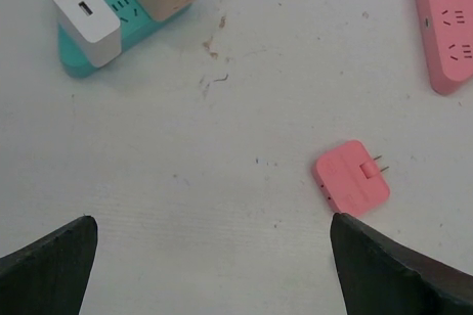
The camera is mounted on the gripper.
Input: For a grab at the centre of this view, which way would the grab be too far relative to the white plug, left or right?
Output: right
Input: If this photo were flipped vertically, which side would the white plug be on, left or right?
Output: left
